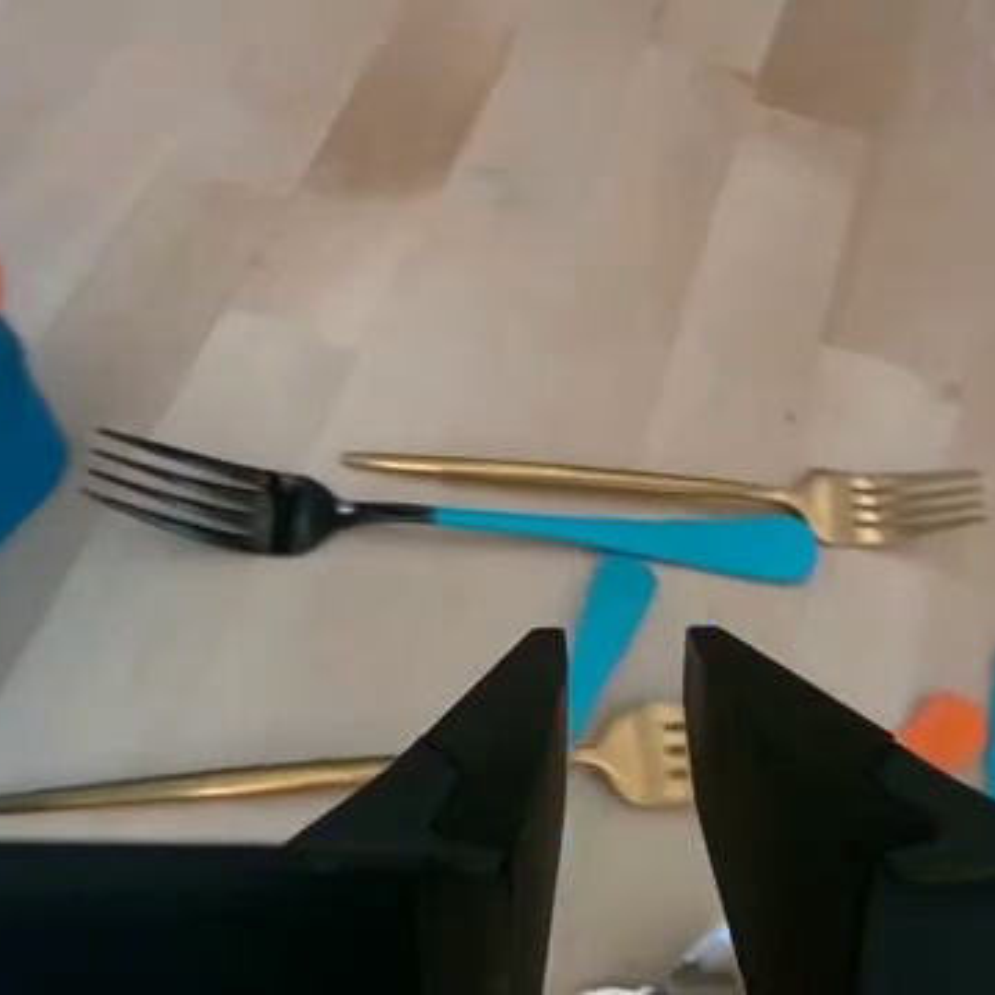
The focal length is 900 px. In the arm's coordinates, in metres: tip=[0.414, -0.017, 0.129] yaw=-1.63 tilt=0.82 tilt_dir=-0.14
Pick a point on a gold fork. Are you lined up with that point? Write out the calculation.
Gold fork: at (637, 750)
Spot straight below the gripper: (536, 816)
Error right in the image ~ 0.026 m
Error up in the image ~ 0.016 m
Image right, in the arm's axes = (cos(yaw), sin(yaw)) = (cos(-1.63), sin(-1.63)) = (-0.059, -0.998)
Image up, in the arm's axes = (-sin(yaw), cos(yaw)) = (0.998, -0.059)
Move = error right * image right + error up * image up = 0.026 * (-0.059, -0.998) + 0.016 * (0.998, -0.059) = (0.014, -0.027) m
New position = tip + move = (0.414, -0.017) + (0.014, -0.027) = (0.428, -0.044) m
Length of the move = sqrt(0.014**2 + (-0.027)**2) = 0.030 m
Lined up (within 0.02 m)? 0.030 >= 0.02, so no
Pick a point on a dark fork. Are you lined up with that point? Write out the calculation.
Dark fork: at (250, 509)
Spot straight below the gripper: (536, 816)
Error right in the image ~ -0.082 m
Error up in the image ~ 0.081 m
Image right, in the arm's axes = (cos(yaw), sin(yaw)) = (cos(-1.63), sin(-1.63)) = (-0.059, -0.998)
Image up, in the arm's axes = (-sin(yaw), cos(yaw)) = (0.998, -0.059)
Move = error right * image right + error up * image up = -0.082 * (-0.059, -0.998) + 0.081 * (0.998, -0.059) = (0.086, 0.077) m
New position = tip + move = (0.414, -0.017) + (0.086, 0.077) = (0.500, 0.060) m
Length of the move = sqrt(0.086**2 + 0.077**2) = 0.115 m
Lined up (within 0.02 m)? 0.115 >= 0.02, so no
